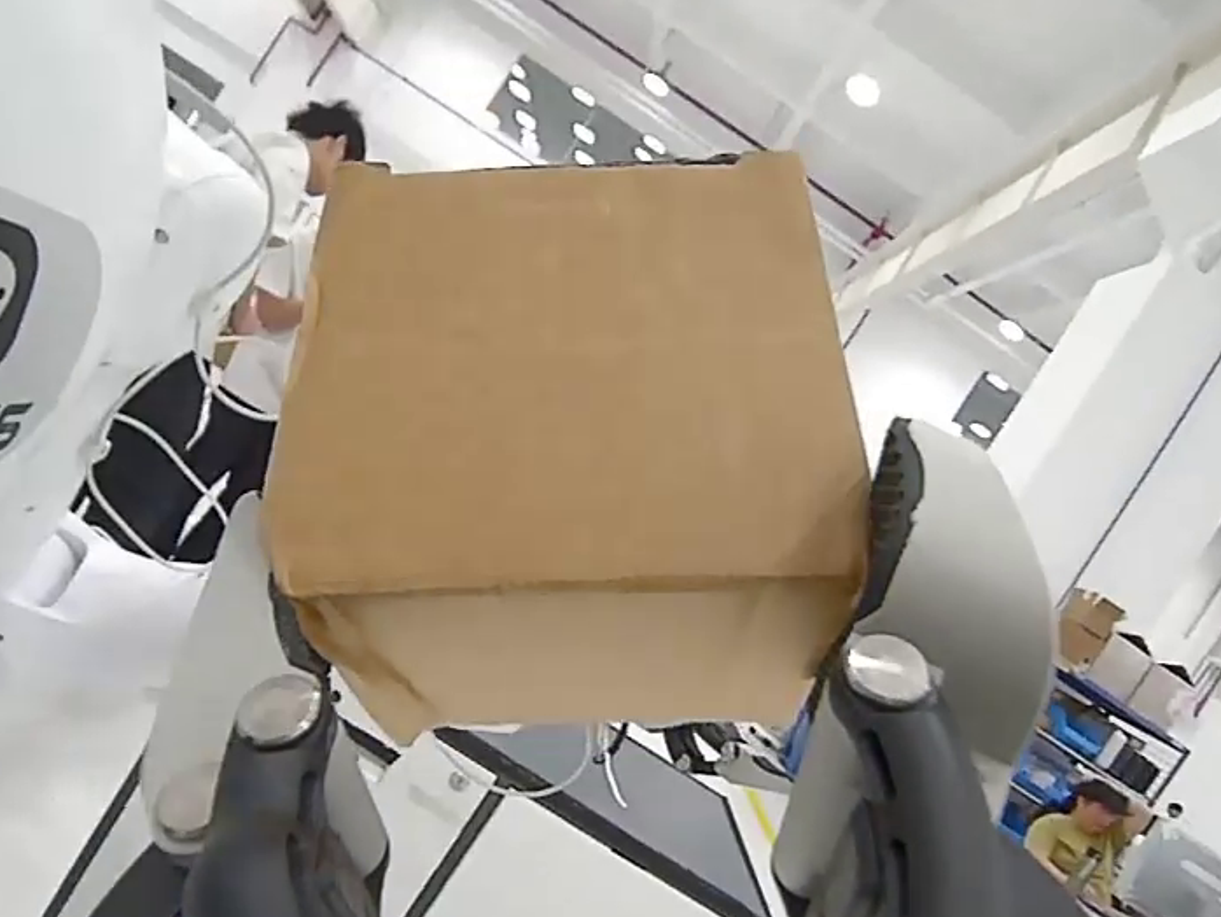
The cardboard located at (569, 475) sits 10 centimetres from the camera.
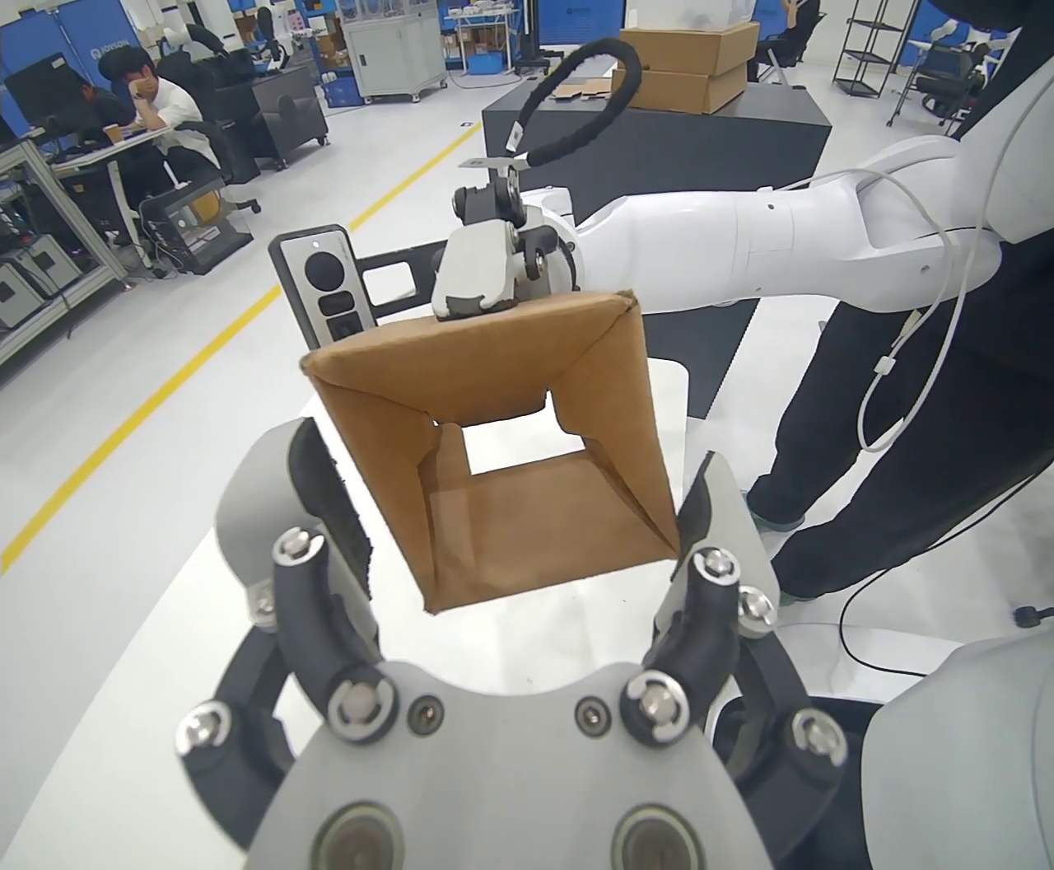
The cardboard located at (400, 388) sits 10 centimetres from the camera.
